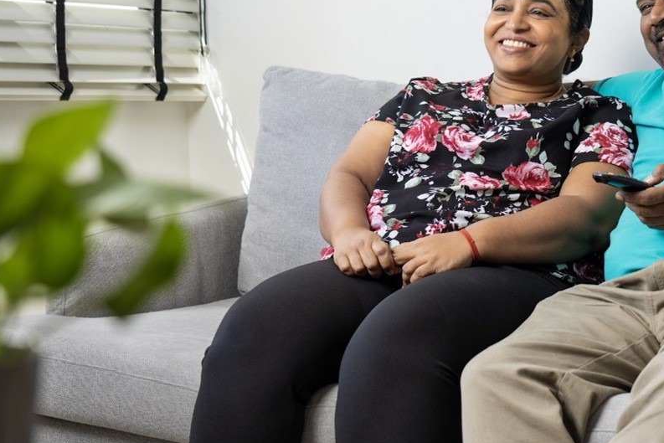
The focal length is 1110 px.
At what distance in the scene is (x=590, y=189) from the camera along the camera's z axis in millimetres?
1842

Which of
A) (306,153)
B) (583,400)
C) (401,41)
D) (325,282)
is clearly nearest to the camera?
(583,400)

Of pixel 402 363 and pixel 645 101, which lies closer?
pixel 402 363

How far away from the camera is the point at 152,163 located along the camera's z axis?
3185 mm

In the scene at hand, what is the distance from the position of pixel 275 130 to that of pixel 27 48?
0.81 metres

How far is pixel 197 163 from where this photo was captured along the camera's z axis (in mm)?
3274

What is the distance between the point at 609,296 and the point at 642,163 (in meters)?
0.35

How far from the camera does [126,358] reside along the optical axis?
1.85m

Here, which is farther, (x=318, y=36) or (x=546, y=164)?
(x=318, y=36)

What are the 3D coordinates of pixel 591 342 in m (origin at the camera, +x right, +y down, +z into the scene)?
(0.36, 0.17, 1.52)

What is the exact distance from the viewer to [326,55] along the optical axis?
116 inches

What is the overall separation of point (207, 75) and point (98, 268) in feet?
3.87

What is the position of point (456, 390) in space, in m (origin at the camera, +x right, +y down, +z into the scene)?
(0.18, 0.24, 1.55)

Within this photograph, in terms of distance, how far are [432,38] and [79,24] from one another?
93 centimetres

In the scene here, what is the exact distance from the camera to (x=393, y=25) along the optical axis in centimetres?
280

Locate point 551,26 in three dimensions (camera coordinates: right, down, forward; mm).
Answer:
(412, -367, 2049)

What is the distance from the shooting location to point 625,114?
1986mm

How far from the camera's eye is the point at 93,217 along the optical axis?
22.3 inches

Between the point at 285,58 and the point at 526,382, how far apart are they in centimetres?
176

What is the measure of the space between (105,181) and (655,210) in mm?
1253

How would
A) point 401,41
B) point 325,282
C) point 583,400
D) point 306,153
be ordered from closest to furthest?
point 583,400, point 325,282, point 306,153, point 401,41

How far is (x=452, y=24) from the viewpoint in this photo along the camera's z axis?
2.69 meters
